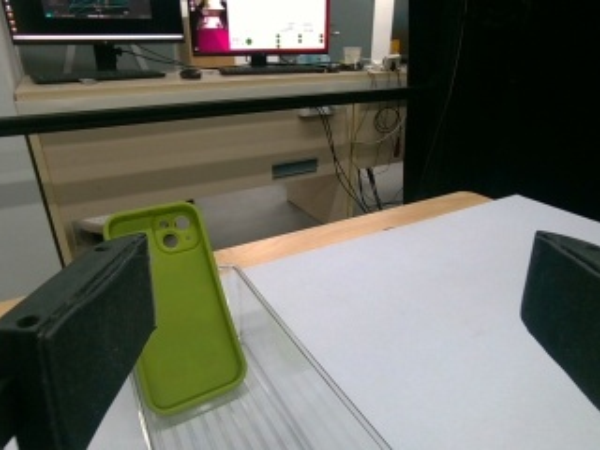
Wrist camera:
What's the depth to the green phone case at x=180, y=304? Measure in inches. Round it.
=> approx. 12in
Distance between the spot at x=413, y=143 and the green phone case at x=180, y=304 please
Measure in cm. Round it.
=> approx. 144cm
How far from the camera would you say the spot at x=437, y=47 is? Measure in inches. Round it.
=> approx. 56in
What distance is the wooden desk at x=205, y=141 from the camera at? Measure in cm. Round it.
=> approx. 148cm
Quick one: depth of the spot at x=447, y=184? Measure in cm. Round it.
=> approx. 163cm
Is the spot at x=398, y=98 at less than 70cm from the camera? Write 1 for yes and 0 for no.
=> 0
